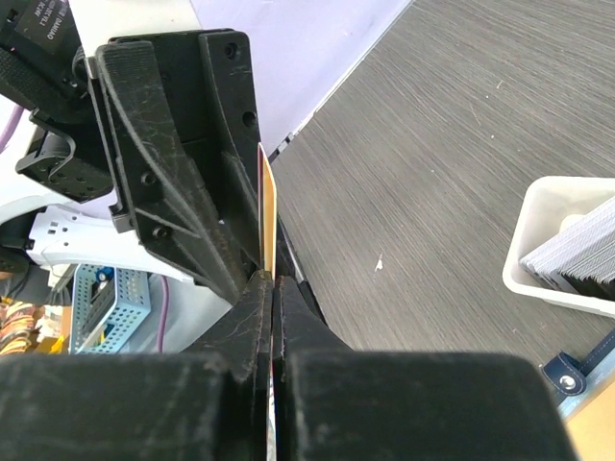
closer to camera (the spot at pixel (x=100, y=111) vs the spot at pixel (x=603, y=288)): the spot at pixel (x=100, y=111)
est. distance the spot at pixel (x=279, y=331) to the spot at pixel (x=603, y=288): 0.304 meters
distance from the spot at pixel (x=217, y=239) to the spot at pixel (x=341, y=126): 0.510 meters
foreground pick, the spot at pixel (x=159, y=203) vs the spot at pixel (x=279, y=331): the spot at pixel (x=279, y=331)
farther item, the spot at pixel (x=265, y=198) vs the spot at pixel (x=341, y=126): the spot at pixel (x=341, y=126)
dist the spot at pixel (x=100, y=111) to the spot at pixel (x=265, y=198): 0.088 meters
